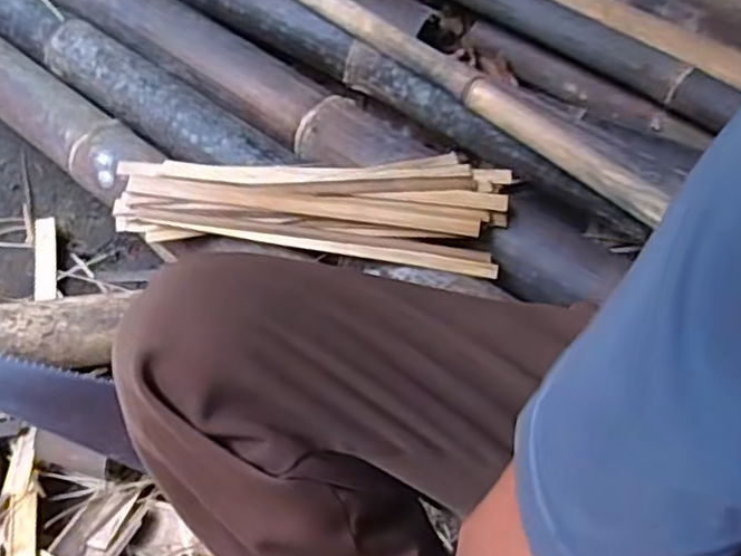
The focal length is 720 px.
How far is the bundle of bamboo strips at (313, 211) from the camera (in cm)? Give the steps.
Edge pixels: (117, 174), (507, 216)
Actual size: about 40.4 cm
Size in pixels = sqrt((507 - 117)^2 + (216 - 174)^2) = 392 px
Depth = focal length * actual size / size in pixels = 720 * 40.4 / 392 = 74.2 cm
